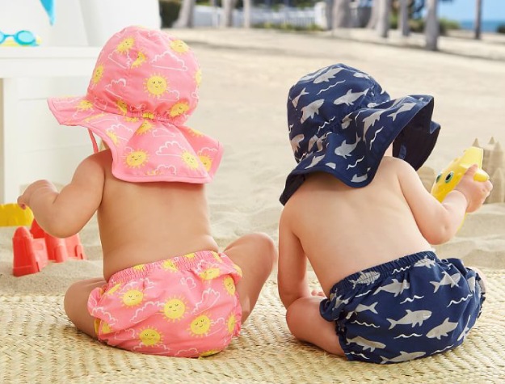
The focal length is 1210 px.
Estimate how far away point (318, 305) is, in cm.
171.4
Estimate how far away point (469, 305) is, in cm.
165.6
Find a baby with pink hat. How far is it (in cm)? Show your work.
Position in the image: (151, 208)
Edge pixels: (117, 34), (178, 354)
Size in the image = √((178 − 117)² + (354 − 34)²) = 326 px
True size ≈ 45.6 cm
Depth = focal length × true size ÷ size in the image = 1210 × 45.6 ÷ 326 = 169.3 cm
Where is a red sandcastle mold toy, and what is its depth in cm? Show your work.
Position in the image: (41, 249)
Edge pixels: (14, 251), (82, 246)
Size in the image = √((82 − 14)² + (251 − 246)²) = 68 px
True size ≈ 12.4 cm
Depth = focal length × true size ÷ size in the image = 1210 × 12.4 ÷ 68 = 220.6 cm
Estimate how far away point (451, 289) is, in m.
1.63
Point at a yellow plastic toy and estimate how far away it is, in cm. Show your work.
Position in the image: (458, 172)
Edge pixels: (431, 194), (483, 152)
Size in the image = √((483 − 431)² + (194 − 152)²) = 67 px
True size ≈ 10.1 cm
Depth = focal length × true size ÷ size in the image = 1210 × 10.1 ÷ 67 = 182.4 cm
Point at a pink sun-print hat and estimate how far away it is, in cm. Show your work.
Position in the image: (145, 109)
Edge pixels: (108, 41), (186, 182)
Size in the image = √((186 − 108)² + (182 − 41)²) = 161 px
True size ≈ 22.9 cm
Depth = focal length × true size ÷ size in the image = 1210 × 22.9 ÷ 161 = 172.1 cm
